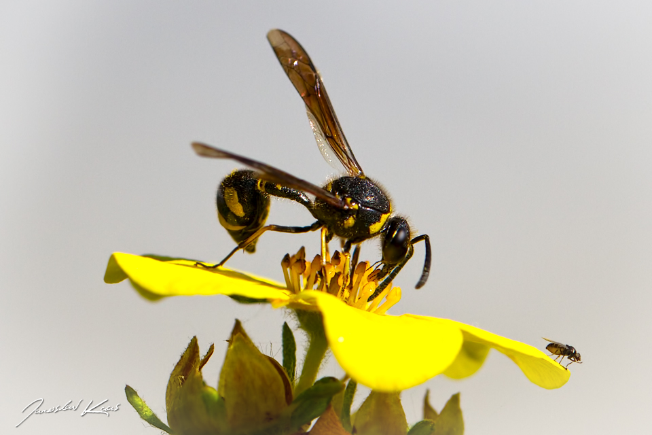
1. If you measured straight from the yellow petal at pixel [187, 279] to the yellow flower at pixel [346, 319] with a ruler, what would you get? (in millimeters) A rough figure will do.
About 9 mm.
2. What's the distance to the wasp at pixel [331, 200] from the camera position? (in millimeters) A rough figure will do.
About 55 mm.
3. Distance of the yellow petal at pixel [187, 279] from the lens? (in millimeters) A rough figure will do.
About 49 mm.
